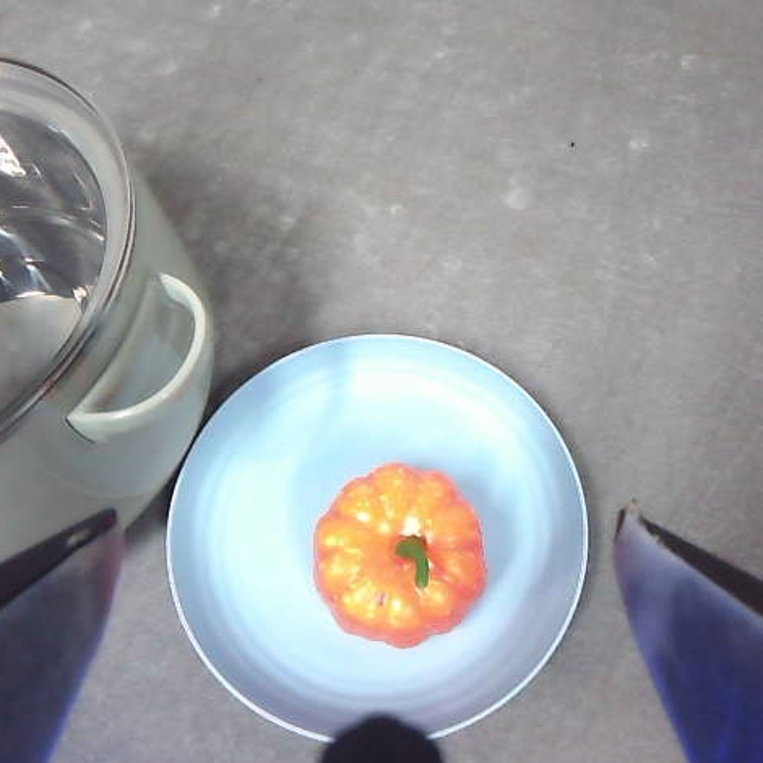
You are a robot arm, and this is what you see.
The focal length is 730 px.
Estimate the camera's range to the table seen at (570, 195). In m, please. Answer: 0.456 metres or so.
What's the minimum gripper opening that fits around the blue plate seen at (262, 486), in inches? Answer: 8.0 inches or so.
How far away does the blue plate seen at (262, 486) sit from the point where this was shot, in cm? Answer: It's roughly 38.7 centimetres from the lens.
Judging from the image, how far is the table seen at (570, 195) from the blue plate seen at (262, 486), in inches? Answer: Straight line: 10.2 inches.
